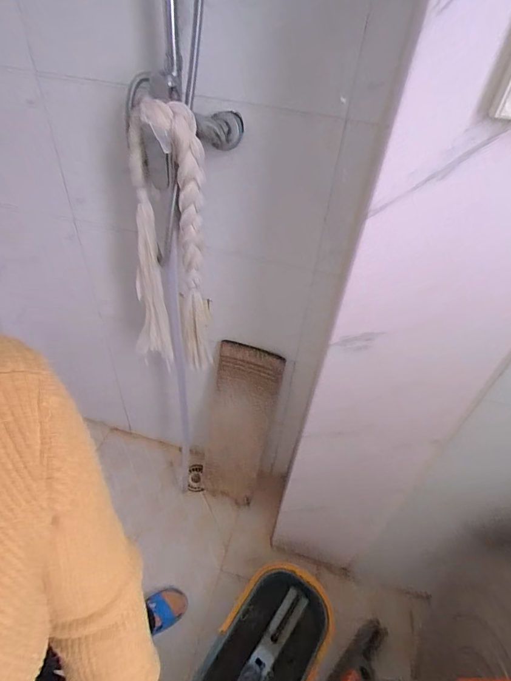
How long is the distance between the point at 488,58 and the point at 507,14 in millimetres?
33

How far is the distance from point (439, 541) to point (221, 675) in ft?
2.03

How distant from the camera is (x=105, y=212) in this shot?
93.5 centimetres

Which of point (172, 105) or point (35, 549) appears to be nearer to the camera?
point (35, 549)

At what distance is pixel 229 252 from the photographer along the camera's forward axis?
34.34 inches

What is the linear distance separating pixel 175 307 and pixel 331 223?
1.225 feet

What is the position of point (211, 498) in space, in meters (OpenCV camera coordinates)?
(-0.158, 0.565, 1.396)

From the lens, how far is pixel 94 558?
0.31m

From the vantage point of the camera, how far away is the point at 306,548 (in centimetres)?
122.3

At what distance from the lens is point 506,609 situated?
2.108 feet

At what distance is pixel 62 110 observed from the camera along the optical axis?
0.74 meters

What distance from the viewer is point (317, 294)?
893 mm

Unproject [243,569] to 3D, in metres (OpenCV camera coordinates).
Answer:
(-0.039, 0.724, 1.234)

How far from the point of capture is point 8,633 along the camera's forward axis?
0.711 feet

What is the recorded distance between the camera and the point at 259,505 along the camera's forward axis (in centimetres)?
137.5

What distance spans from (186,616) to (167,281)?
98.4 centimetres

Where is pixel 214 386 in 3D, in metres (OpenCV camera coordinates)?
(-0.125, 0.140, 1.189)

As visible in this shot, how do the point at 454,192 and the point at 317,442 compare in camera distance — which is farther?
the point at 317,442

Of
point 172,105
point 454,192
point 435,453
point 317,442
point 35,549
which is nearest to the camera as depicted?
point 35,549

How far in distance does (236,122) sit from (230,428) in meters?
0.87

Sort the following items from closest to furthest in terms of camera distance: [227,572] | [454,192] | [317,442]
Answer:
[454,192] → [317,442] → [227,572]

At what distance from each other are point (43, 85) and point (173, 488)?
1.24 meters
